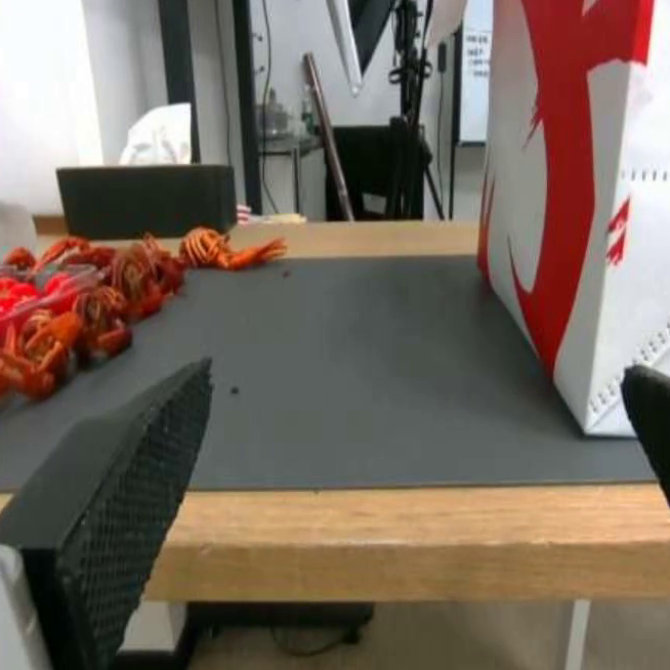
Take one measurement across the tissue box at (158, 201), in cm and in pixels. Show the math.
Real span ≈ 24.6 cm
Endpoints: (62, 204), (235, 199)
Span in the image = √((235 - 62)² + (204 - 199)²) = 173 px
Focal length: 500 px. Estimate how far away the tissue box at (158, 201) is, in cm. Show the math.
Depth = focal length × real span / span in the image = 500 × 24.6 / 173 = 71.1 cm
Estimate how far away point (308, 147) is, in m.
2.211
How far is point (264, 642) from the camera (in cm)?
118.7
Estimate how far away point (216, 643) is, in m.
1.186
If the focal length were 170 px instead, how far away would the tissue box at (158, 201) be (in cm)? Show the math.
Depth = focal length × real span / span in the image = 170 × 24.6 / 173 = 24.2 cm
